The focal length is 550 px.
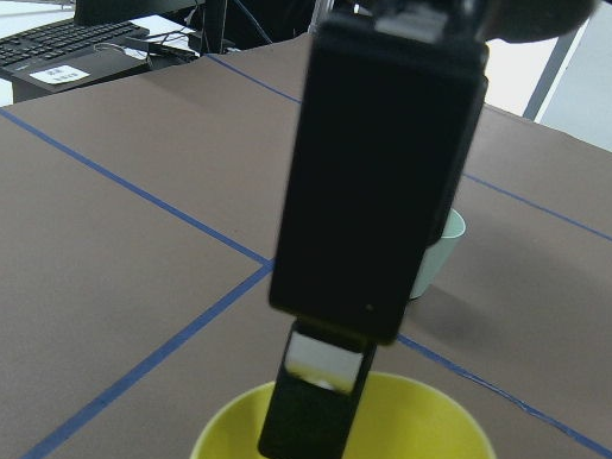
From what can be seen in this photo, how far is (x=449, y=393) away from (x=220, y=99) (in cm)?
56.6

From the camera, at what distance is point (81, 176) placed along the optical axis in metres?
0.580

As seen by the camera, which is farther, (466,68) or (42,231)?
(42,231)

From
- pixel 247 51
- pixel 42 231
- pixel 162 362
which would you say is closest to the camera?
pixel 162 362

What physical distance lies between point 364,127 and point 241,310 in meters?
0.372

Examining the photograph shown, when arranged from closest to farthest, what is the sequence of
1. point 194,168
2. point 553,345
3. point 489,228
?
point 553,345
point 194,168
point 489,228

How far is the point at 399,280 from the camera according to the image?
0.127 metres

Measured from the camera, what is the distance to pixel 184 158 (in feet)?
2.173

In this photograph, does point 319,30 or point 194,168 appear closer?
point 319,30

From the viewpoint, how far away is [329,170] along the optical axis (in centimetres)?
12.0

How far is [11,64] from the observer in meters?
0.947

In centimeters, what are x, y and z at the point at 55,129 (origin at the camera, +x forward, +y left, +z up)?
(64.7, 29.3, 11.7)

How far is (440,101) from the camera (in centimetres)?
10.9

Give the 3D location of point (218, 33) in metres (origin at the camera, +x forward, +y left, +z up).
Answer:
(1.069, 0.168, 0.374)

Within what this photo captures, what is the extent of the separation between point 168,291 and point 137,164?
0.216m

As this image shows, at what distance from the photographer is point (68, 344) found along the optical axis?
15.65 inches

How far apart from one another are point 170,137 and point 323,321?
1.980ft

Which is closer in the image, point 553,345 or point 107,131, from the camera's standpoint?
point 553,345

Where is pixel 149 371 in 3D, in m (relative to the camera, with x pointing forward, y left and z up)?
(0.395, 0.114, -0.103)

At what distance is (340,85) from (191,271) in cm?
40.6

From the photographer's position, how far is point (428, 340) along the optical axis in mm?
495

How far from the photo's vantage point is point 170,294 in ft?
1.529

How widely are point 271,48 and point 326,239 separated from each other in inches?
40.95
